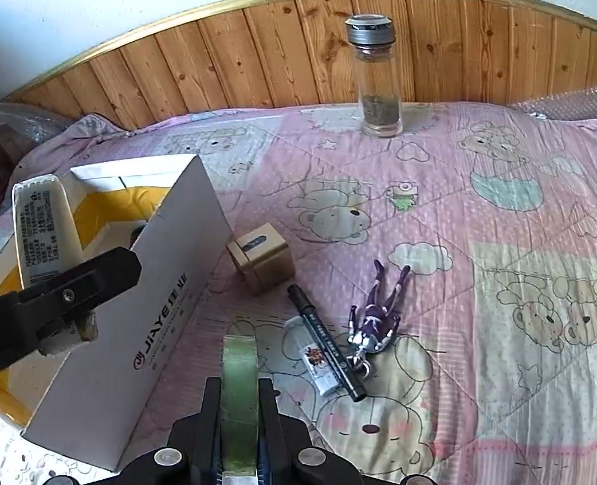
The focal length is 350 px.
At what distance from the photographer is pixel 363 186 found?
1.477 ft

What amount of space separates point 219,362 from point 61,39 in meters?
0.759

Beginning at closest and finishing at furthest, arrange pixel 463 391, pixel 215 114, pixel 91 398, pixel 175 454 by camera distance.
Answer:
pixel 175 454 < pixel 91 398 < pixel 463 391 < pixel 215 114

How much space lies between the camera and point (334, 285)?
35.3 centimetres

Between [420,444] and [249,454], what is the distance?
20.7 cm

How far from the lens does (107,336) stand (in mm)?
232

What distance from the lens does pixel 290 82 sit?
621mm

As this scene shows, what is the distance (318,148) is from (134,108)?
0.452 m

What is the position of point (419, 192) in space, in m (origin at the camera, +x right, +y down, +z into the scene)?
(0.153, -0.066, 0.427)

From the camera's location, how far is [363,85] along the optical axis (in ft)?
1.600

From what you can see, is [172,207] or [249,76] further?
[249,76]

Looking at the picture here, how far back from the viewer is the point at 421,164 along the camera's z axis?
466 mm

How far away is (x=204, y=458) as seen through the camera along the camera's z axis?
69mm

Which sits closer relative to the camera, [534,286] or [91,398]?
[91,398]

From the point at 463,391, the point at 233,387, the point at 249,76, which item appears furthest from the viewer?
the point at 249,76

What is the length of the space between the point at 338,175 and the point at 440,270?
0.197m

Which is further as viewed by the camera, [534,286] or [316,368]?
[534,286]

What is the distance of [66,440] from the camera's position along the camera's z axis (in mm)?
189

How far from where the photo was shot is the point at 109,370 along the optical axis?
0.236 m

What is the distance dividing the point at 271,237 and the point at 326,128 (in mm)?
297

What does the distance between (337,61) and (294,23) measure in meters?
0.101

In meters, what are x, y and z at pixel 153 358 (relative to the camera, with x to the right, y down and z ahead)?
(-0.133, 0.106, 0.293)

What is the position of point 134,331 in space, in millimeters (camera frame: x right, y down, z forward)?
(-136, 72, 265)
